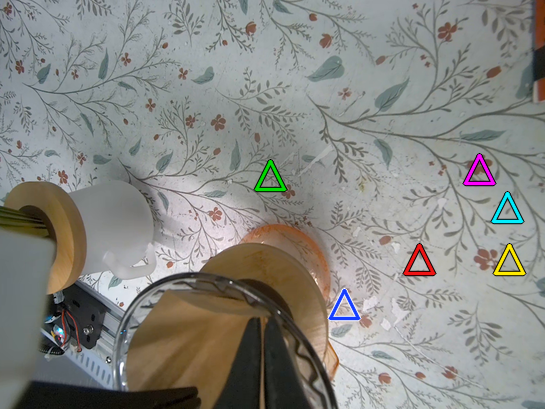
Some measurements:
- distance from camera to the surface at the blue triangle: 0.24 m
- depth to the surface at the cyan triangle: 0.20 m
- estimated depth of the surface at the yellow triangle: 0.20 m
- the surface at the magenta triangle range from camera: 0.20 m
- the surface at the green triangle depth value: 0.24 m
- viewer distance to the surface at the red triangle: 0.22 m
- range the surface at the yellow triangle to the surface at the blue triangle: 0.14 m
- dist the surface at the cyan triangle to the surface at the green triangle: 0.20 m
